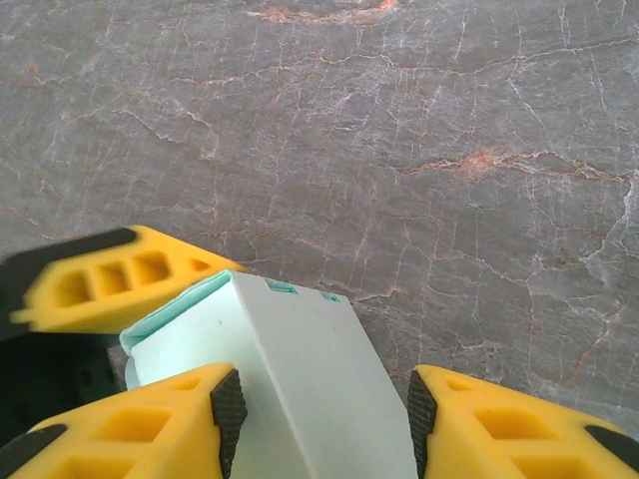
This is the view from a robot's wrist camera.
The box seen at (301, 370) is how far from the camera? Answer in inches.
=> about 4.2 in
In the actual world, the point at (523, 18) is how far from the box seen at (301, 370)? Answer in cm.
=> about 20.1 cm
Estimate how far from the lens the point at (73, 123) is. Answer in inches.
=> about 11.8 in
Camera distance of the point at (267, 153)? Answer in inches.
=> about 9.0 in
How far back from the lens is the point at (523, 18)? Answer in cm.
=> about 19.4 cm
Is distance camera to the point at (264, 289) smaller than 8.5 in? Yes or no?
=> yes
